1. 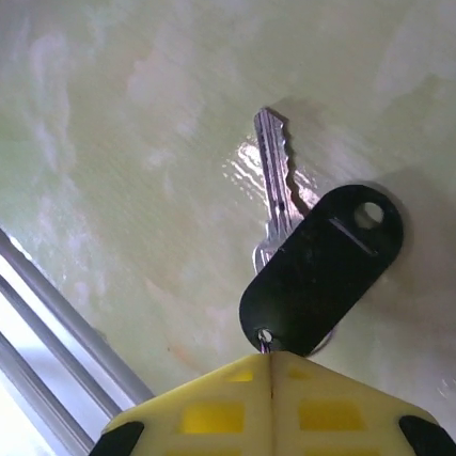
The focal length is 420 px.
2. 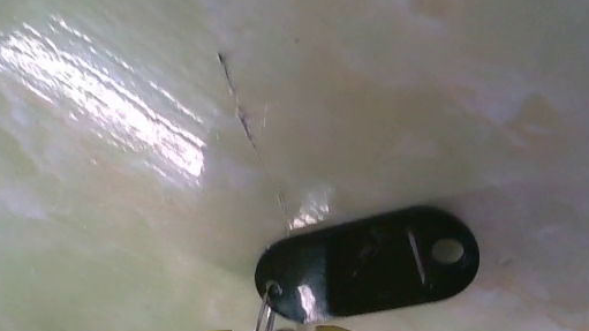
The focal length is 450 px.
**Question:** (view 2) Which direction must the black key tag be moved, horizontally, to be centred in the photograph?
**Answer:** Left

